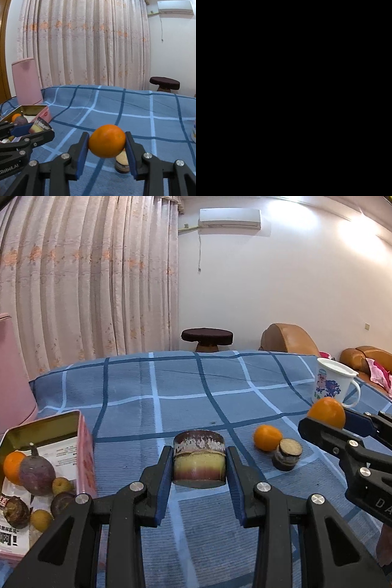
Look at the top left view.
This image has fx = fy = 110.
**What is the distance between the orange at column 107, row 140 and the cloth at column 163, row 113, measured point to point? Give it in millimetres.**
Close to 309 millimetres.

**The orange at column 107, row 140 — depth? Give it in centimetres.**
Its depth is about 9.5 centimetres.

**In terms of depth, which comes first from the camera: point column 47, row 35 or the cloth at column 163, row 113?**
I'd say the cloth at column 163, row 113.

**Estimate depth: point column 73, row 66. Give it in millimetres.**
1300 millimetres or so.

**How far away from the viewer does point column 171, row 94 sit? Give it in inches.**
14.0 inches.

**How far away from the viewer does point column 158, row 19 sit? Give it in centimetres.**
About 178.8 centimetres.

